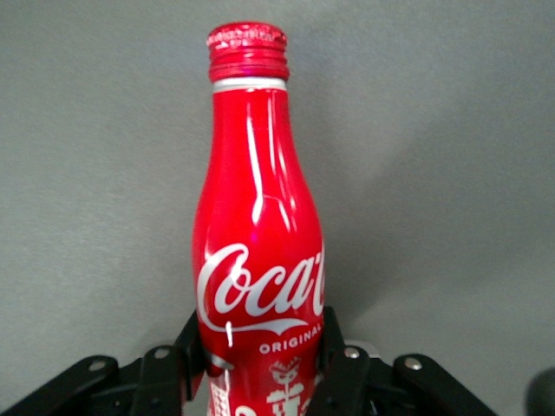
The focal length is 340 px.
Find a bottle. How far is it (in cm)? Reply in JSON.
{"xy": [257, 231], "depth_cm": 9.8}
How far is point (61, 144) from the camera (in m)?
0.147
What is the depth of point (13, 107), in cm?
14.4
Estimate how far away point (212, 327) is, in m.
0.107
